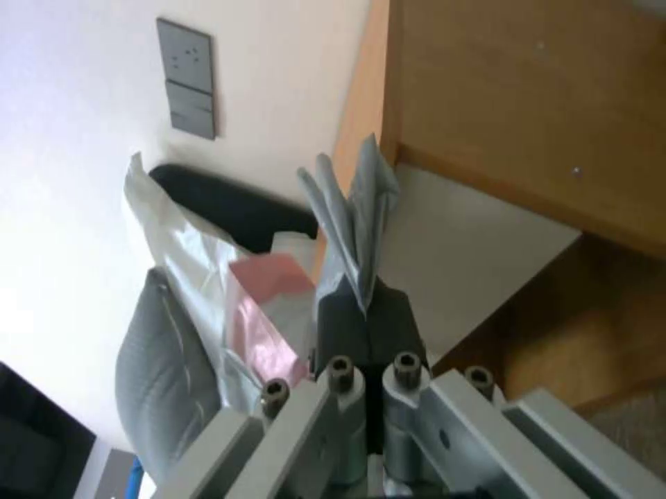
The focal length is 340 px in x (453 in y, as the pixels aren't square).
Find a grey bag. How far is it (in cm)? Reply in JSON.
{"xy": [167, 399], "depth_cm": 62.4}
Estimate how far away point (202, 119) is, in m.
0.642
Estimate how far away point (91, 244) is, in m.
0.979
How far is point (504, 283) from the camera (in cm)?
30.8
